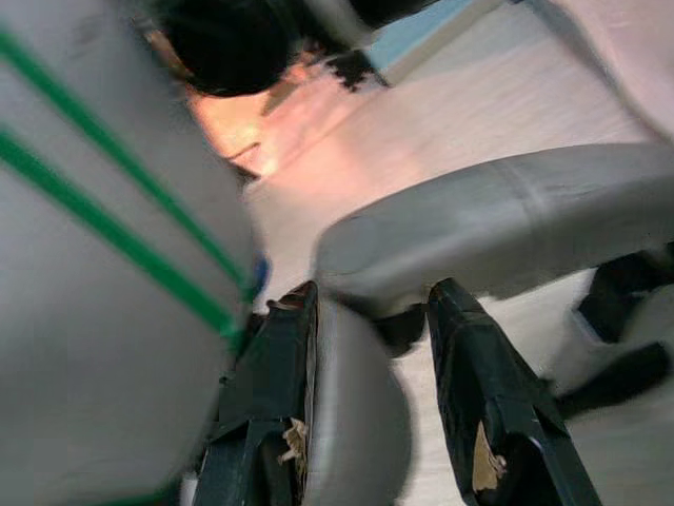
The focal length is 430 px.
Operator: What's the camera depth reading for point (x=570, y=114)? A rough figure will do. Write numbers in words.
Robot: Eight hundred ninety-two millimetres
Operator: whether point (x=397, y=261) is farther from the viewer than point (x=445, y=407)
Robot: Yep
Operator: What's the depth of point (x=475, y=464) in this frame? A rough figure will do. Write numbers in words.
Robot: Seventy millimetres
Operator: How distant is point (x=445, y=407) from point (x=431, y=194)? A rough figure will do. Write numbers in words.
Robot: Two hundred forty millimetres
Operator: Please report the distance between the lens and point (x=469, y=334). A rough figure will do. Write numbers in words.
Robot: Seventy-eight millimetres
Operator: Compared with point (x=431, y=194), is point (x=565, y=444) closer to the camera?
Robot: Yep
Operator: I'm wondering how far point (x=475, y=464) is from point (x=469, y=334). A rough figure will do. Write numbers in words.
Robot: Twenty-one millimetres
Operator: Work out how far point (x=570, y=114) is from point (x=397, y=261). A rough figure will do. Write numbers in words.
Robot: Eight hundred eight millimetres
